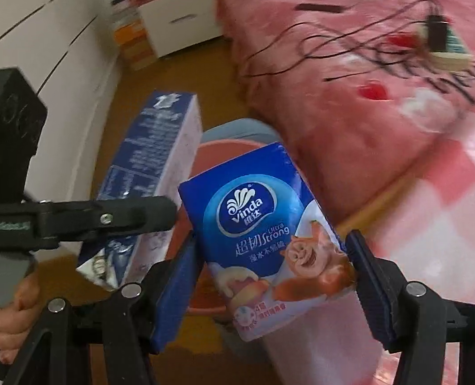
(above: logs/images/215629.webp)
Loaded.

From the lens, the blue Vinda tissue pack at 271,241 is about 0.102 m away.
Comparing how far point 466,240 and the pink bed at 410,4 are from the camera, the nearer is point 466,240.
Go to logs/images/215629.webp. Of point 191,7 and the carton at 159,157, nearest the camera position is the carton at 159,157.
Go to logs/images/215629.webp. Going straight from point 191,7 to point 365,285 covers 1.774 m.
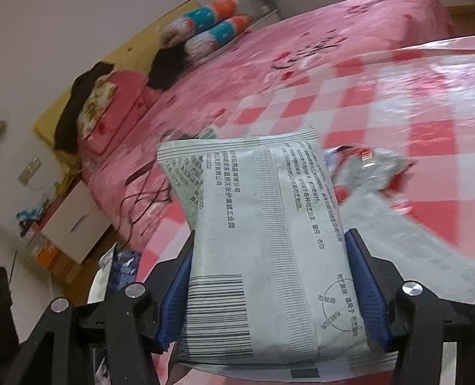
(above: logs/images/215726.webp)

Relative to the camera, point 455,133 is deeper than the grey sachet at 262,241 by 0.107 m.
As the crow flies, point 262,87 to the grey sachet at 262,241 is 0.857 m.
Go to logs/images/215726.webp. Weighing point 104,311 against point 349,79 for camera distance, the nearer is point 104,311.
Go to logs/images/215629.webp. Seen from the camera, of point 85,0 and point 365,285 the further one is point 85,0.
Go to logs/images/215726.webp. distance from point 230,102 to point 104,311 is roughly 0.953 m
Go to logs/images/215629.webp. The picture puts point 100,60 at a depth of 1.532 m.
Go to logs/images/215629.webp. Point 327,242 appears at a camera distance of 0.101 m.
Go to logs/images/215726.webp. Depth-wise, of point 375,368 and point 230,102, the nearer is point 375,368.
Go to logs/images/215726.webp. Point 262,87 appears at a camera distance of 0.878 m.
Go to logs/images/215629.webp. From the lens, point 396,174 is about 0.283 m away.
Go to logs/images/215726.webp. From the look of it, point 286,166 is 0.134 m from the camera.
